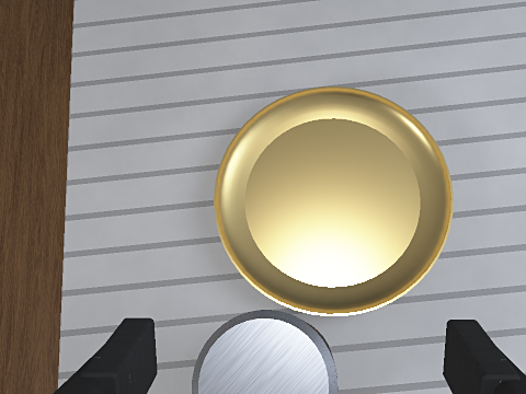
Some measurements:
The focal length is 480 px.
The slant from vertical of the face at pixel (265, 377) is 90 degrees.
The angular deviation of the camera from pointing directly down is 17 degrees.
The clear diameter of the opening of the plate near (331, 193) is 16.7 cm.
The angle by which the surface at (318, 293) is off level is 22 degrees.
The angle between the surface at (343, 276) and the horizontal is 0 degrees.
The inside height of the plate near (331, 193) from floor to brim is 1.3 cm.
